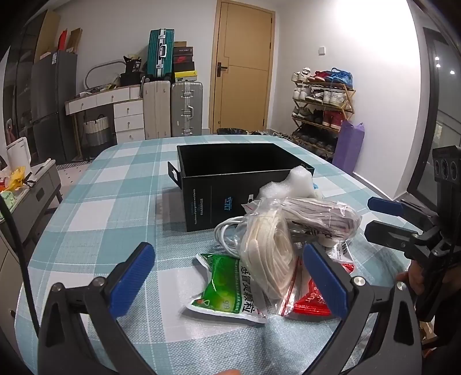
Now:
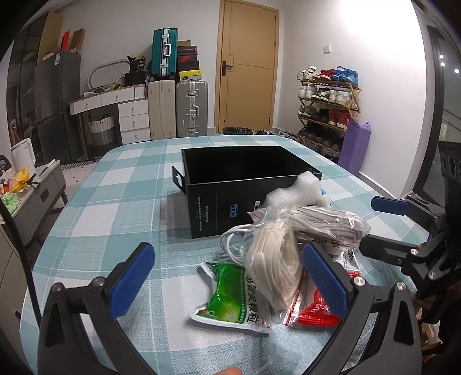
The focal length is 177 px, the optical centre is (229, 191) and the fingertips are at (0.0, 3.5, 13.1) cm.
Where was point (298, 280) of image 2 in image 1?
[292, 270]
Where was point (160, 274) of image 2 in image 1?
[155, 266]
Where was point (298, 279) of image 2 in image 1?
[292, 270]
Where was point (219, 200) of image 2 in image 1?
[213, 193]
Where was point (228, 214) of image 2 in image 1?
[223, 208]
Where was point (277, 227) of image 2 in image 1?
[270, 215]
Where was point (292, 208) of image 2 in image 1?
[285, 200]
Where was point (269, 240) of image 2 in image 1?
[263, 228]
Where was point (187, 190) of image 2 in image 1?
[182, 183]
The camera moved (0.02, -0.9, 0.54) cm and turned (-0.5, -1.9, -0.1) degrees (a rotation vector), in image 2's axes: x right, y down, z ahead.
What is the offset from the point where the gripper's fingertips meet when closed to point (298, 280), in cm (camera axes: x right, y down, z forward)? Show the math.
Same point in image 1: (292, 270)
Lens distortion: too large to triangulate
Depth by eye: about 13.7 cm
Right of the camera: about 6.2 cm
Down from the camera: about 8.0 cm
Offset = (right, down, depth) - fingertips = (6.2, 8.0, 13.7) - (0.0, 3.5, 13.1) = (6.2, 4.5, 0.6) cm
If I closed now, would that point be between the fingertips? no
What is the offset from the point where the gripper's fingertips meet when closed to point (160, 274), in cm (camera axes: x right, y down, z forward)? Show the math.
Same point in image 1: (155, 266)
Lens distortion: too large to triangulate
Depth by eye: about 15.6 cm
Right of the camera: about -7.1 cm
Down from the camera: about 8.4 cm
Offset = (right, down, depth) - fingertips = (-7.1, 8.4, 15.6) - (0.0, 3.5, 13.1) = (-7.1, 4.9, 2.5) cm
If I closed now, would that point be between the fingertips? no
